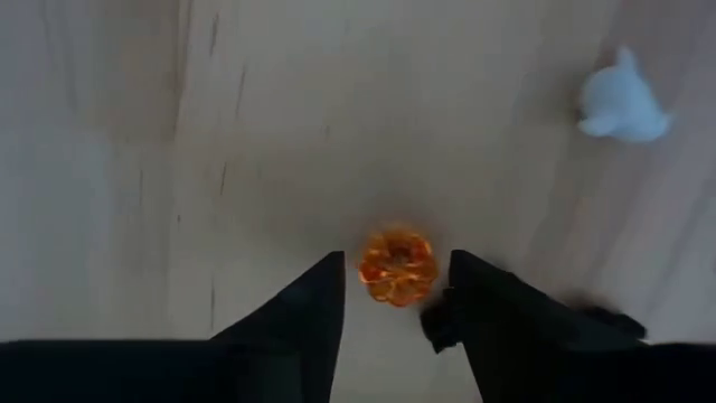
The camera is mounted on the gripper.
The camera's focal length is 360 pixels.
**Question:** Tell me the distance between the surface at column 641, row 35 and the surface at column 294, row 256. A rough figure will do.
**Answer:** 0.11 m.

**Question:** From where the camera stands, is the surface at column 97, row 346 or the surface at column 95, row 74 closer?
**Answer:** The surface at column 97, row 346.

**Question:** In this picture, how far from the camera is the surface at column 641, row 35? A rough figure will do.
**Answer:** 0.10 m.

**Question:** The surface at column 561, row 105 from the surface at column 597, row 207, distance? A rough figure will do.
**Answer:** 0.03 m.

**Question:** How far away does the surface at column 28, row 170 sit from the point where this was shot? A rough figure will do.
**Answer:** 0.10 m.

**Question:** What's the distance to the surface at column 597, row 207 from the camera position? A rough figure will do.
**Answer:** 0.11 m.

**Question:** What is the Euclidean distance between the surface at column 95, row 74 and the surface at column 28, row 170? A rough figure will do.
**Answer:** 0.03 m.

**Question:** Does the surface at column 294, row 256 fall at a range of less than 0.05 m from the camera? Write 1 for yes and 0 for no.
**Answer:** 0

